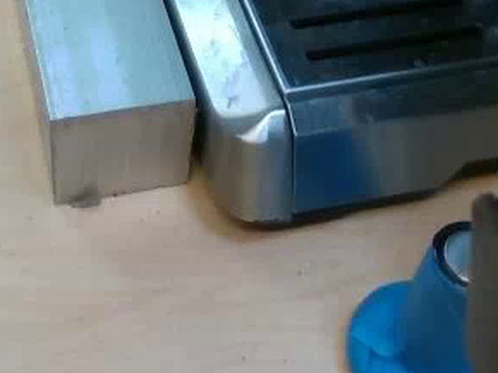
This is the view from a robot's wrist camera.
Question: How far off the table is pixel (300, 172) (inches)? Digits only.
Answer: 1.5

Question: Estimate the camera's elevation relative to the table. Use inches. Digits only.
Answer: 12.9

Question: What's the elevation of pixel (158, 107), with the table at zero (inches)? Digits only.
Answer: 1.9

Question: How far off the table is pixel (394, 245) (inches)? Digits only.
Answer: 0.0

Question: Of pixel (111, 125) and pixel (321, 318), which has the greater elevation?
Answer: pixel (111, 125)

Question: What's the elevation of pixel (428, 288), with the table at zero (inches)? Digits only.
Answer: 2.3

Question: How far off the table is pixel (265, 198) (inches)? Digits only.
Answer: 1.0

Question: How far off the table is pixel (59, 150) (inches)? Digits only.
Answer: 1.3

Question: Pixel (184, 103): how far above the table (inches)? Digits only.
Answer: 1.9

